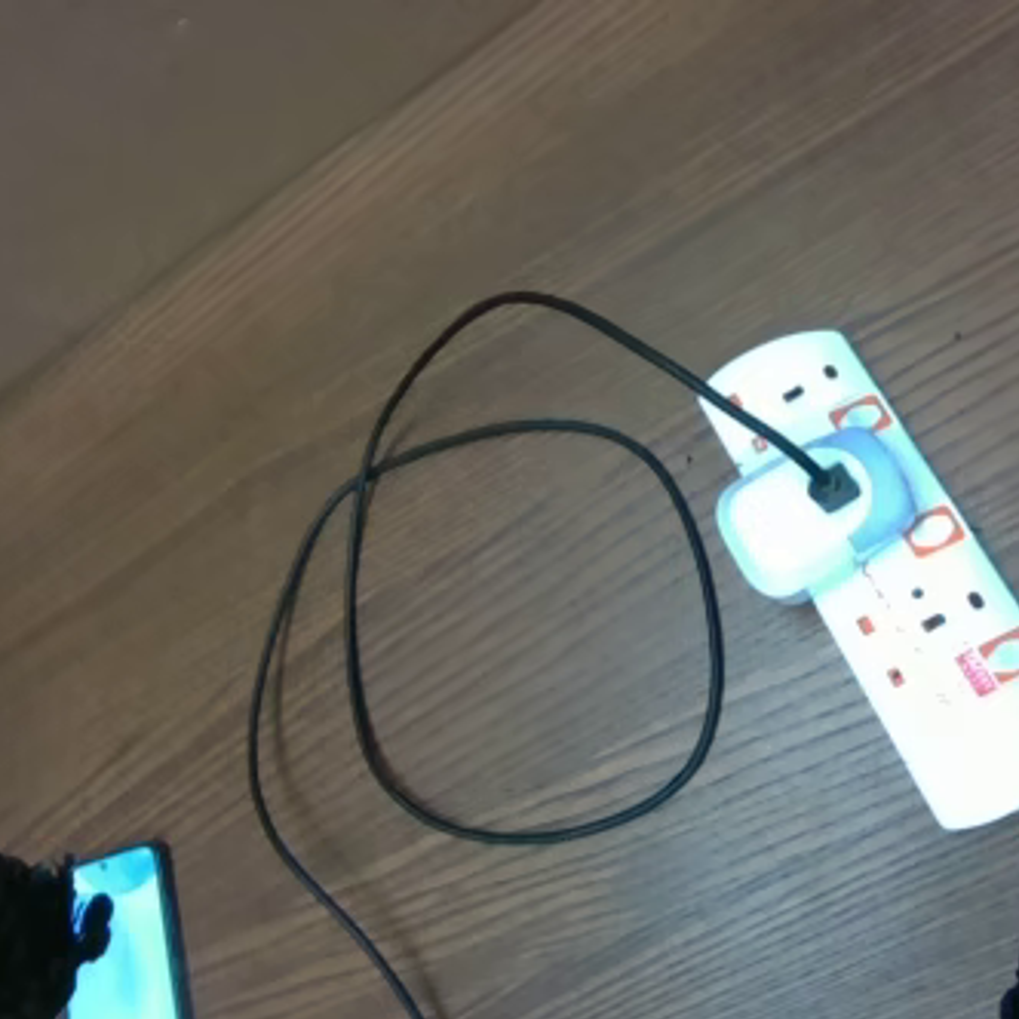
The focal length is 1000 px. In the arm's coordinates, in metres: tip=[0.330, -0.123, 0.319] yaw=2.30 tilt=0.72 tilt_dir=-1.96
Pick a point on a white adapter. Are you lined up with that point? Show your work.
White adapter: pixel (787, 507)
Going straight down, the gripper lands at: (862, 793)
Gap right in the picture ~ -0.017 m
Gap up in the picture ~ 0.105 m
Picture right, in the arm's axes = (cos(yaw), sin(yaw)) = (cos(2.30), sin(2.30)) = (-0.666, 0.746)
Picture up, in the arm's axes = (-sin(yaw), cos(yaw)) = (-0.746, -0.666)
Move = gap right * picture right + gap up * picture up = -0.017 * (-0.666, 0.746) + 0.105 * (-0.746, -0.666) = (-0.067, -0.083) m
New position = tip + move = (0.330, -0.123) + (-0.067, -0.083) = (0.263, -0.206) m
Distance to move = sqrt((-0.067)**2 + (-0.083)**2) = 0.107 m
Lined up (within 0.02 m)? 0.107 >= 0.02, so no
